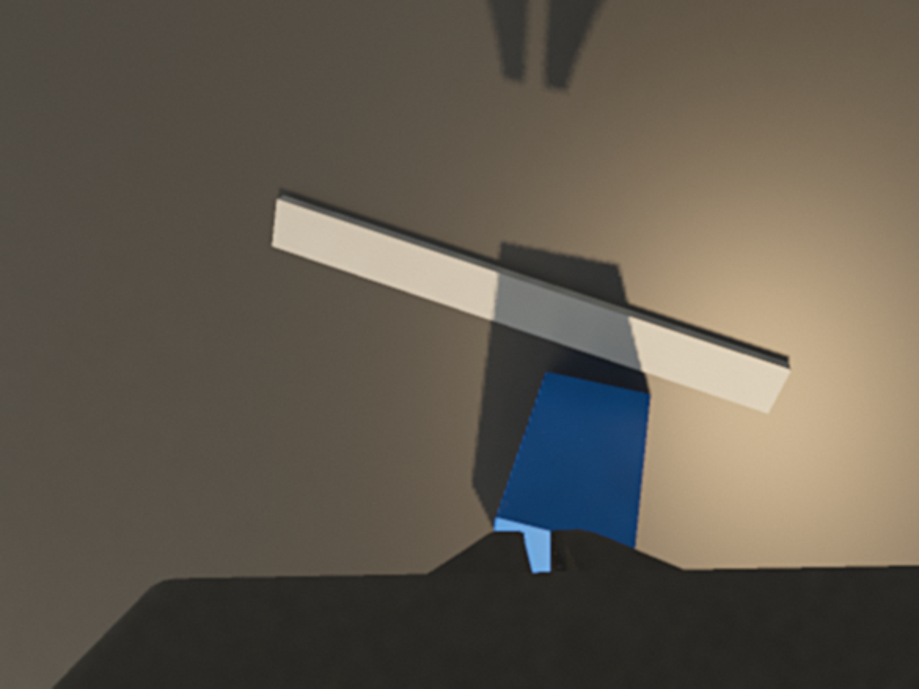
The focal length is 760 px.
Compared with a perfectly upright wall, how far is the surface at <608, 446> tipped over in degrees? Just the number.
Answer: 0
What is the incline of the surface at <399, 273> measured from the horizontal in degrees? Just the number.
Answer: 0
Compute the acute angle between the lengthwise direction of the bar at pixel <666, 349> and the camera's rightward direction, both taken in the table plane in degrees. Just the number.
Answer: 13
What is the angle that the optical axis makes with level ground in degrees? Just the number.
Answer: 56
